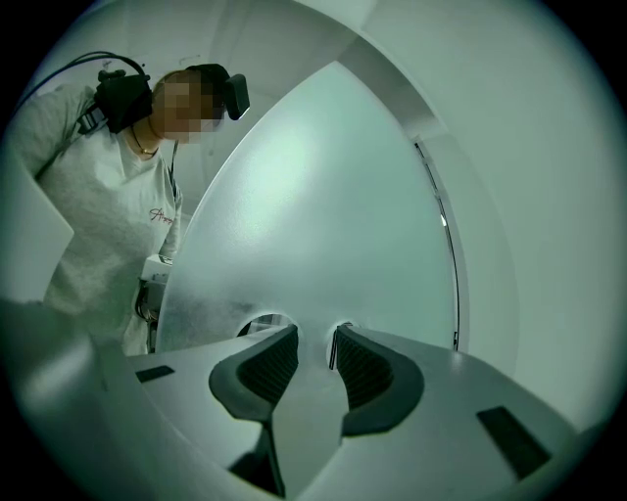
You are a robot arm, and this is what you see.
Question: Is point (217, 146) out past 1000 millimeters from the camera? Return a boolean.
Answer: True

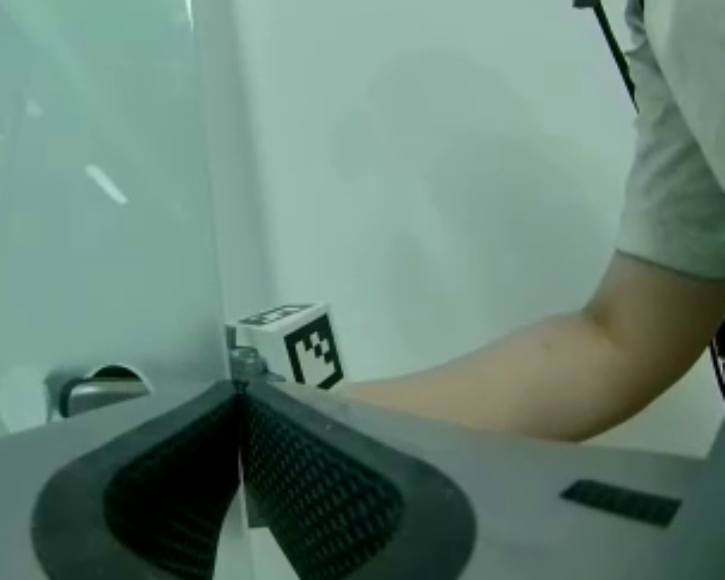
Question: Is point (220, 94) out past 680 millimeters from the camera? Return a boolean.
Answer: False

